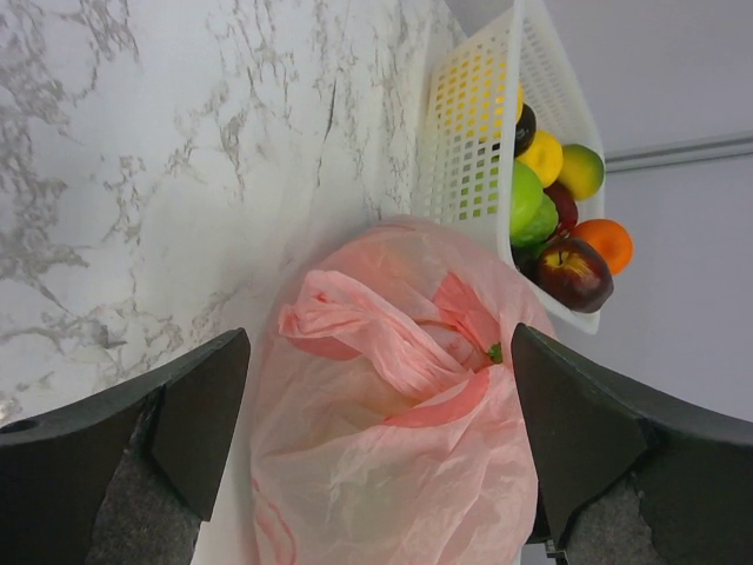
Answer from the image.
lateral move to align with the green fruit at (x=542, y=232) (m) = right: 0.182
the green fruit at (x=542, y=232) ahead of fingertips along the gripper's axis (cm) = 29.4
